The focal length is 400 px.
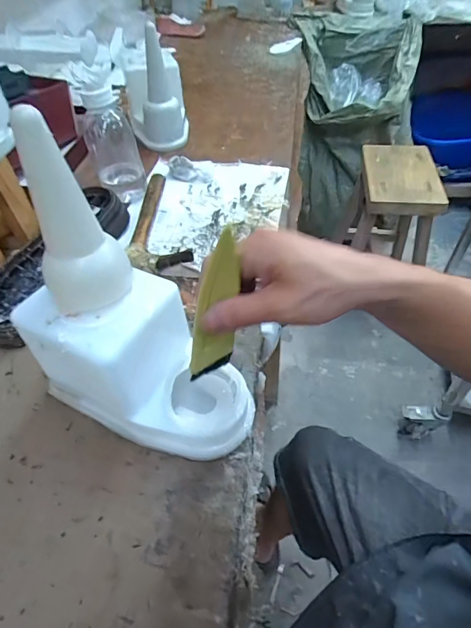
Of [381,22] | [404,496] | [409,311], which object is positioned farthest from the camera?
[381,22]

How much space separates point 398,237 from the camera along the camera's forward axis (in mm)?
1474

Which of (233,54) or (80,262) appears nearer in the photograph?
(80,262)

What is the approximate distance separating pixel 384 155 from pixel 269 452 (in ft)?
2.995

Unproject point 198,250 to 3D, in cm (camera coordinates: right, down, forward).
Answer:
(-5.0, -8.7, 53.9)

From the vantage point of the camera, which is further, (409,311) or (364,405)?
(364,405)

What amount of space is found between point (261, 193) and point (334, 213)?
3.394ft

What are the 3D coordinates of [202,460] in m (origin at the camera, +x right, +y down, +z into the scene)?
(-0.029, 0.131, 0.353)

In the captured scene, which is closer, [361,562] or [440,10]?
[361,562]

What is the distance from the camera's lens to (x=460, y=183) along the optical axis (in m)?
1.651

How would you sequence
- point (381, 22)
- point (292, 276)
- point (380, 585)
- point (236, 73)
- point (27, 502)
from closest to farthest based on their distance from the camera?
point (292, 276) → point (27, 502) → point (380, 585) → point (236, 73) → point (381, 22)

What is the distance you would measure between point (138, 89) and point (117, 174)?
21.3 cm

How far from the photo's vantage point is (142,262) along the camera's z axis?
0.489 metres

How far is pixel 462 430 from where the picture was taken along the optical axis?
107.8 cm

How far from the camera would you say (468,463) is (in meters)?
1.038

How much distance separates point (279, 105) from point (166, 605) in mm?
919

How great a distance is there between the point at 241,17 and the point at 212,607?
5.562 feet

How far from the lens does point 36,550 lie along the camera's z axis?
1.020 ft

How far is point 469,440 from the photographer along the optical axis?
1.067 m

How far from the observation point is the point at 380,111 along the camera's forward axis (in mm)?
1231

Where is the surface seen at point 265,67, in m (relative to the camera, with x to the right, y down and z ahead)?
(0.080, -0.651, 1.046)

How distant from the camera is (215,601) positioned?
0.938 ft

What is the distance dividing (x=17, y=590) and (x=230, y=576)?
15.9 cm
